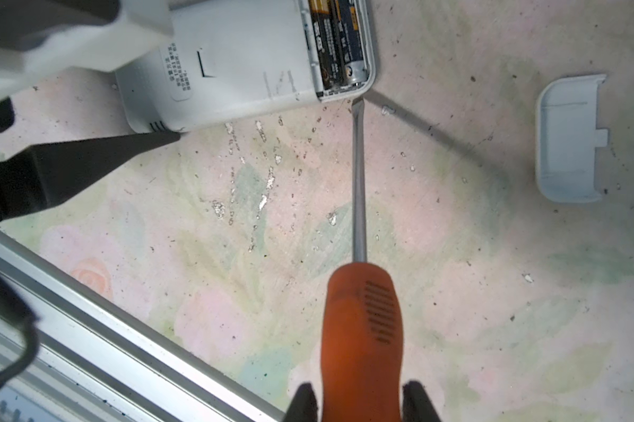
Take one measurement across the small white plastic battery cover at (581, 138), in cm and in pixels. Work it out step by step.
Real size ≈ 3.4 cm
Edge pixels: (536, 138), (608, 138)
Apparent size = 608 - 536 = 72 px
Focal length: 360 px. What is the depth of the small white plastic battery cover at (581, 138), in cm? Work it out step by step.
Distance = focal length × real size / apparent size = 360 × 3.4 / 72 = 17.0 cm
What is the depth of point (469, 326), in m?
0.204
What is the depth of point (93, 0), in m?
0.076
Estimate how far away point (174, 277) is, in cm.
22.1
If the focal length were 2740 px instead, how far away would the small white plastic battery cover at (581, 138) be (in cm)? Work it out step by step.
Distance = focal length × real size / apparent size = 2740 × 3.4 / 72 = 129.4 cm
